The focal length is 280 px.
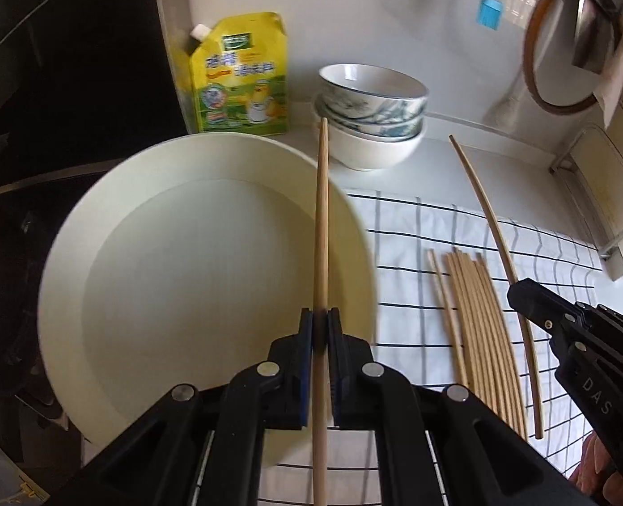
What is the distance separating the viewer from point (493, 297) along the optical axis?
0.26 metres

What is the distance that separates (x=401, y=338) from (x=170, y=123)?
35.6 cm

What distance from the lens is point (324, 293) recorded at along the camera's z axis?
0.13 metres

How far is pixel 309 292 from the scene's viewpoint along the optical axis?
0.23m

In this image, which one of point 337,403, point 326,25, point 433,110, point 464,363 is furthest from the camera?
point 433,110

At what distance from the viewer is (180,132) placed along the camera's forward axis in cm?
29.6

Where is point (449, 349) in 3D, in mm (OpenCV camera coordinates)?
(132, 94, 230)

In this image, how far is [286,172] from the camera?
0.25m

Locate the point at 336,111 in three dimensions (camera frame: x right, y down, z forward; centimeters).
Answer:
(2.4, -14.1, 24.8)

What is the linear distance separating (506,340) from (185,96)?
1.536 feet

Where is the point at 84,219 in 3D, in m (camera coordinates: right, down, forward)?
(-0.227, -0.031, 0.202)

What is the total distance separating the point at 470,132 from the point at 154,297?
490mm

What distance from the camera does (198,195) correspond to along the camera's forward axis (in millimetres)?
267

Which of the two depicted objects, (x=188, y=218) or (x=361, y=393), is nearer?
(x=361, y=393)

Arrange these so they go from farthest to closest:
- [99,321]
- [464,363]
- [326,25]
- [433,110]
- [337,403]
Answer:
[433,110] → [326,25] → [464,363] → [99,321] → [337,403]

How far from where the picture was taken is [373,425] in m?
0.06

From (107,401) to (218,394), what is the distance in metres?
0.19

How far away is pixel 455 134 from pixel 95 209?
1.656 ft

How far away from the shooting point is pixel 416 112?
0.775 feet

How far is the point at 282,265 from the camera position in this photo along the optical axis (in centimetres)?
23.8

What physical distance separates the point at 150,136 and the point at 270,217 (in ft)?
0.70

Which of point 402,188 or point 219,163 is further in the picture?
point 402,188

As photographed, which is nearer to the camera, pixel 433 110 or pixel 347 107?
pixel 347 107
